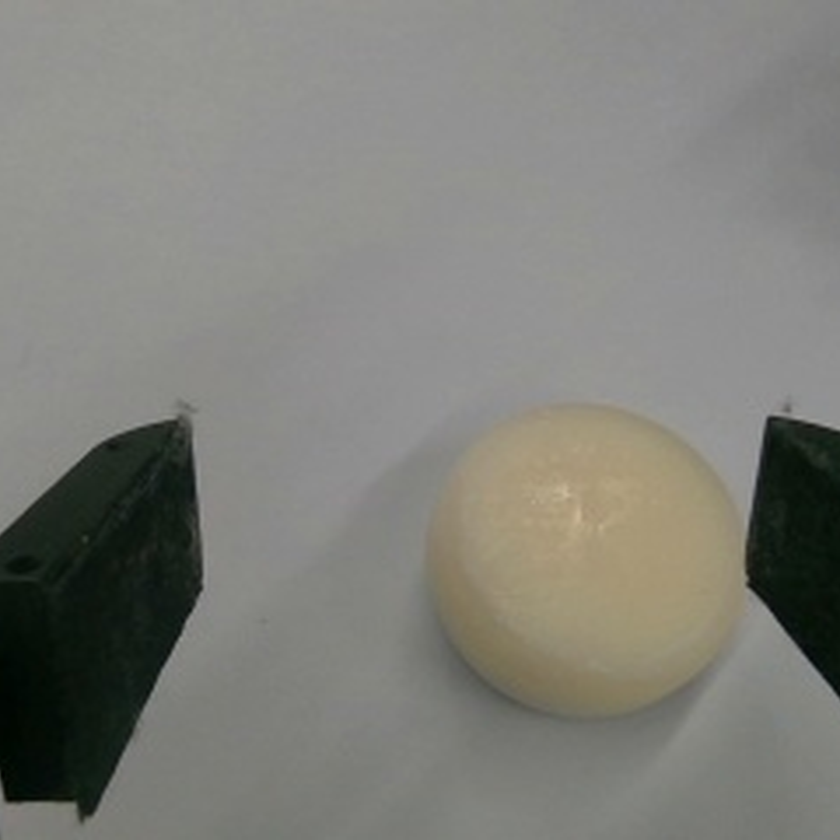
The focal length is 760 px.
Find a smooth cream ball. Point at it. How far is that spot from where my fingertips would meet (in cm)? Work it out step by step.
Where the fingertips would meet: at (460, 470), depth ≈ 11.4 cm
Smooth cream ball: at (582, 537), depth ≈ 15.5 cm
Ahead = object depth − fingertip depth = 15.5 − 11.4 = 4.1 cm
Right of the fingertips ≈ 2.9 cm
Down from the fingertips ≈ 1.6 cm
Distance = √(ahead² + right² + down²) = √(4.1² + 2.9² + 1.6²) = 5.3 cm
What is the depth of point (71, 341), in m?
0.23
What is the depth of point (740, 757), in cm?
16.4
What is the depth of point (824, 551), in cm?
8.5
